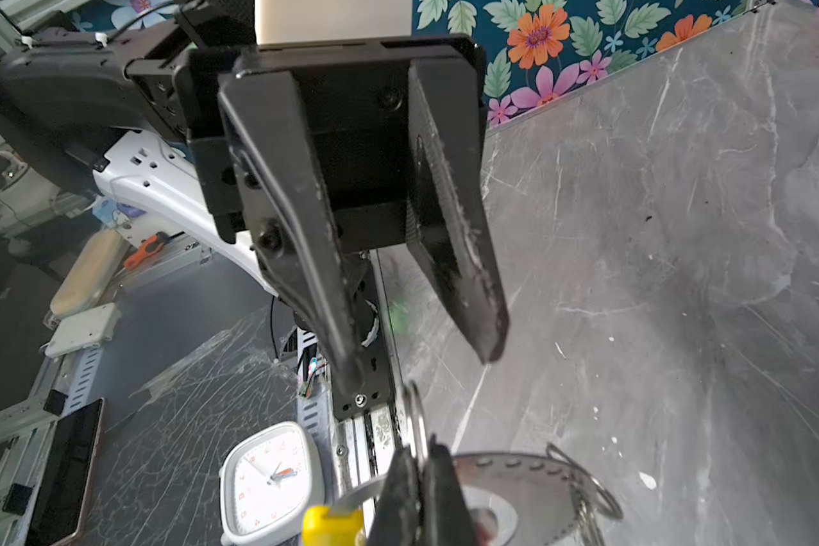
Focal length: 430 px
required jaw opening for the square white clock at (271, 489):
10.2 cm
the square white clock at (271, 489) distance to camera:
41.3 cm
